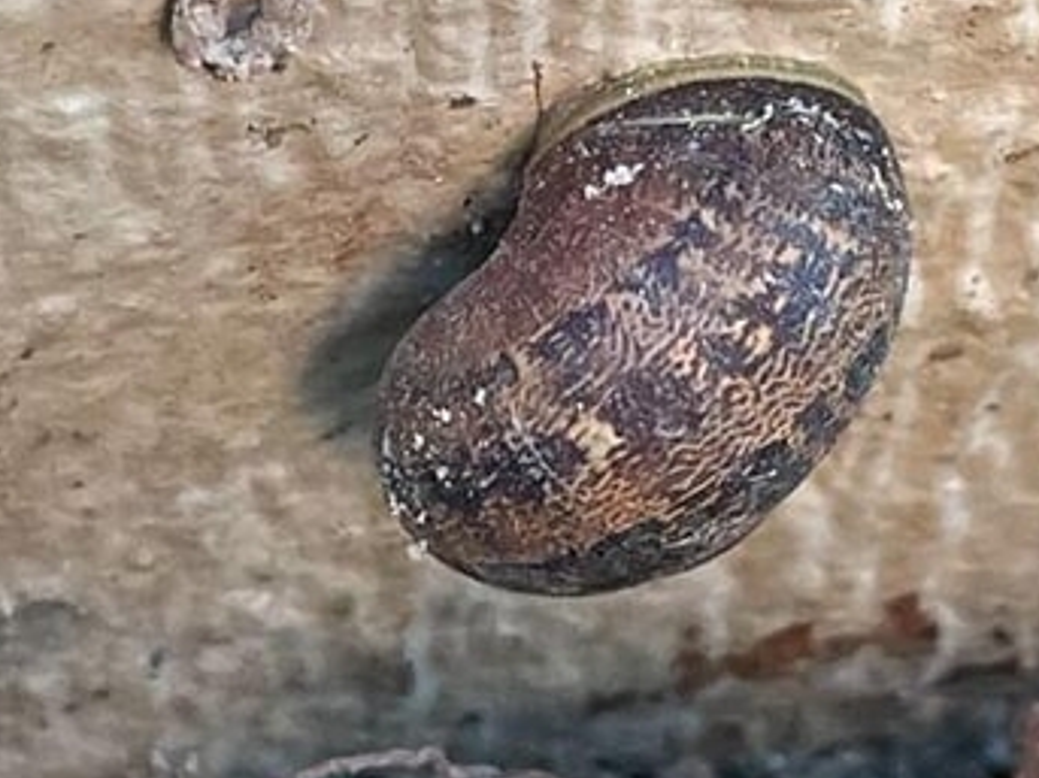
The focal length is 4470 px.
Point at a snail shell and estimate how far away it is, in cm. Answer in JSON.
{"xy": [652, 331], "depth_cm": 21.2}
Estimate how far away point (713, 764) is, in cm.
26.2
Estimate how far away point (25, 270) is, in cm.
22.1
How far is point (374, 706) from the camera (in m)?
0.254
